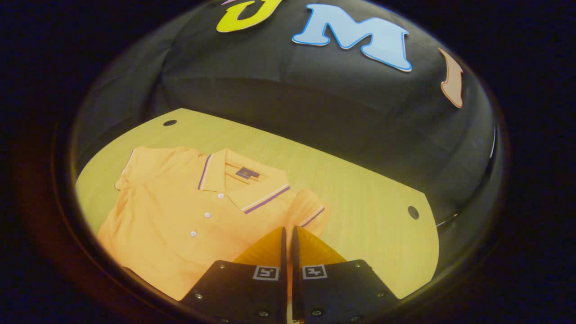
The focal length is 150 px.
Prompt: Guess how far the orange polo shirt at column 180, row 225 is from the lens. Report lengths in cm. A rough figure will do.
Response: 14 cm.

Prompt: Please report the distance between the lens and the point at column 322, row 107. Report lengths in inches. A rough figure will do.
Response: The depth is 14 in.

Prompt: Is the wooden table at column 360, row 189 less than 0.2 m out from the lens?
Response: no

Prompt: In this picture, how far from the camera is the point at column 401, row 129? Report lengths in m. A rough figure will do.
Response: The camera is 0.32 m from the point at column 401, row 129.

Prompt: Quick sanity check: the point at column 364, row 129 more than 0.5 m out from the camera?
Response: no

